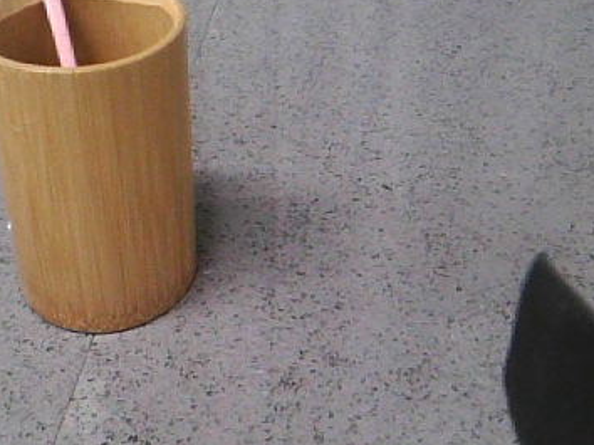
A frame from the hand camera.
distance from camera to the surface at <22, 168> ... 0.30 m
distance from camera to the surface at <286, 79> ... 0.52 m
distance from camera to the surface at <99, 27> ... 0.34 m
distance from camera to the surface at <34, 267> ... 0.34 m
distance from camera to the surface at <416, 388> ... 0.34 m
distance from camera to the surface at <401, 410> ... 0.33 m
